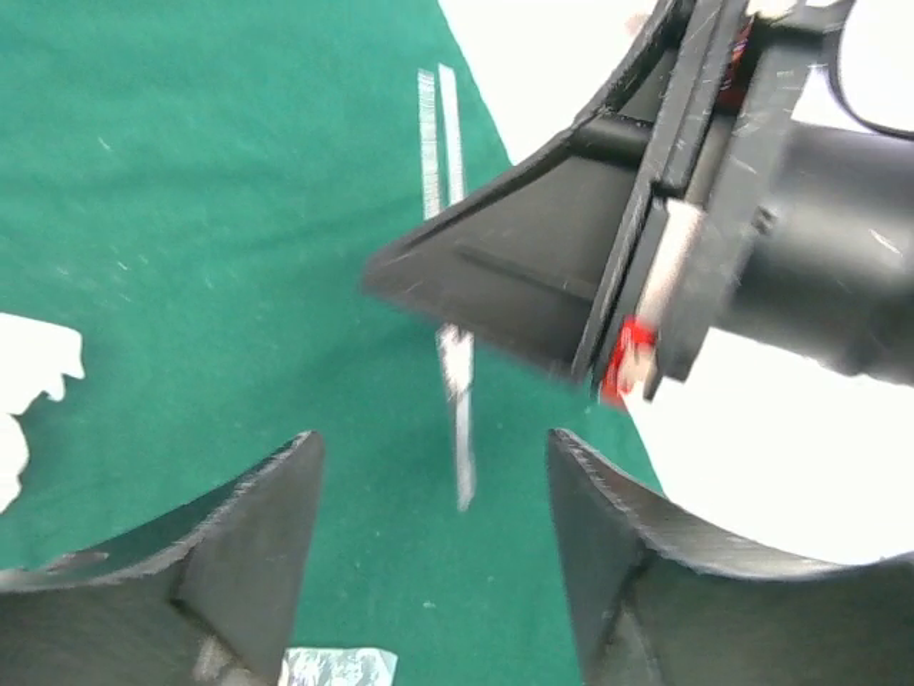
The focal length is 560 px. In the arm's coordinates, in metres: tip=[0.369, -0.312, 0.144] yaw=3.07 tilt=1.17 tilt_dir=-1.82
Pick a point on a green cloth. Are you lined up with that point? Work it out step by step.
Green cloth: pixel (210, 157)
Spot straight below the gripper: (340, 471)
Gap right in the image ~ -0.075 m
Gap up in the image ~ 0.147 m
Image right, in the arm's axes = (cos(yaw), sin(yaw)) = (cos(3.07), sin(3.07)) = (-0.997, 0.072)
Image up, in the arm's axes = (-sin(yaw), cos(yaw)) = (-0.072, -0.997)
Move = gap right * image right + gap up * image up = -0.075 * (-0.997, 0.072) + 0.147 * (-0.072, -0.997) = (0.064, -0.152) m
Target = tip + move = (0.369, -0.312) + (0.064, -0.152) = (0.433, -0.464) m
Distance to move = sqrt(0.064**2 + (-0.152)**2) = 0.165 m
Lined up (within 0.02 m)? 0.165 >= 0.02, so no
